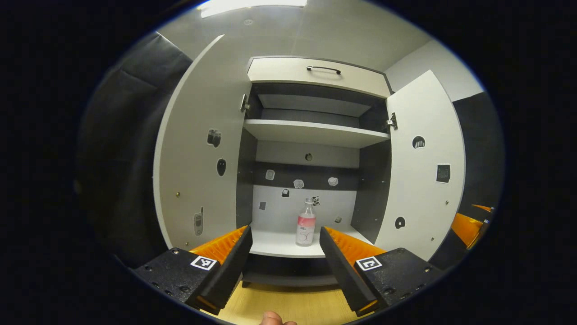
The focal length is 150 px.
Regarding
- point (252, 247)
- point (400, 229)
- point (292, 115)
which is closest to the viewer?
point (400, 229)

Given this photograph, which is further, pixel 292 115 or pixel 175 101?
pixel 292 115

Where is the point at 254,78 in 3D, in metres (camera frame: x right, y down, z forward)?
(-0.108, -0.314, 0.376)

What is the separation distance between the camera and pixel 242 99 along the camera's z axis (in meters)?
0.34

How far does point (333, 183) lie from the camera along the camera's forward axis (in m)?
0.62

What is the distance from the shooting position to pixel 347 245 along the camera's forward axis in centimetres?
10.0

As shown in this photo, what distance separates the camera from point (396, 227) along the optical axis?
10.70 inches

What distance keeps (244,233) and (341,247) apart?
0.10 metres

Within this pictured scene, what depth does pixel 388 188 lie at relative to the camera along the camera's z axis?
366 millimetres

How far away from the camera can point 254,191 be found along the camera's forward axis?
62.2 centimetres

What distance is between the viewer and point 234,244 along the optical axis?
104mm

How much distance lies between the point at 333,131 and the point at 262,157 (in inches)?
13.39

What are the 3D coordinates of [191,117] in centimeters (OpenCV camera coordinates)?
(-13.8, -7.6, 16.1)

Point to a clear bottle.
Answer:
[306,224]

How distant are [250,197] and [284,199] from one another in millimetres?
146

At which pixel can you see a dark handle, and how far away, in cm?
[323,69], 37.7 cm

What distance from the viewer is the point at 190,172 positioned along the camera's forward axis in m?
0.17

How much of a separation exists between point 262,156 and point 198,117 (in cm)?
45.4

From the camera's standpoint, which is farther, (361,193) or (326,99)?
(361,193)
